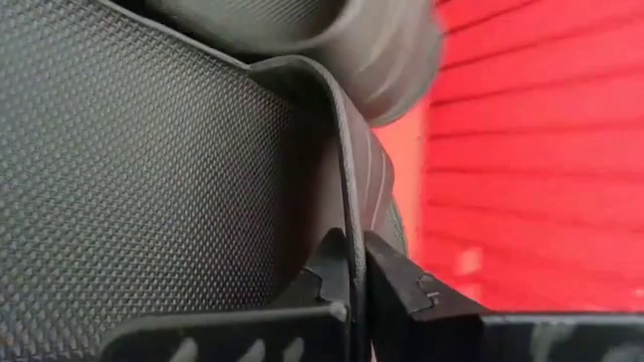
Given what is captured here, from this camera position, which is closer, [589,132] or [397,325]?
[397,325]

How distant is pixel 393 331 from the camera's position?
6.8 cm

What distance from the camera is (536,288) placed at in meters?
0.238

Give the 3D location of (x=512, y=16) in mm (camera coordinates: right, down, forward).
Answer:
(145, -130, 249)

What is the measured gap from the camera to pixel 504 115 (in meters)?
0.255

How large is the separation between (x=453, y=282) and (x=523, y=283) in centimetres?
6.2

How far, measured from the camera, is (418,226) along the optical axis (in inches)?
12.78

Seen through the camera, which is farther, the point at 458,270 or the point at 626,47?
the point at 458,270

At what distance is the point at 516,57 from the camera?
0.247 meters

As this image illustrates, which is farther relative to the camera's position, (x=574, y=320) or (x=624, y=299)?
(x=624, y=299)

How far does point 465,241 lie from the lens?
286 mm

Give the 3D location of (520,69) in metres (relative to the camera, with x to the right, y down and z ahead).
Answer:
(0.149, -0.087, 0.245)

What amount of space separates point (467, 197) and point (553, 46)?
12.8 centimetres

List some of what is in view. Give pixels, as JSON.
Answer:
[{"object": "sandal", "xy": [141, 172]}]

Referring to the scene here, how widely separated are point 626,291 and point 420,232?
156 mm

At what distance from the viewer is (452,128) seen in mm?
294

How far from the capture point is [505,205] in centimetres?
25.6

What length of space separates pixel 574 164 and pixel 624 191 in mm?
31
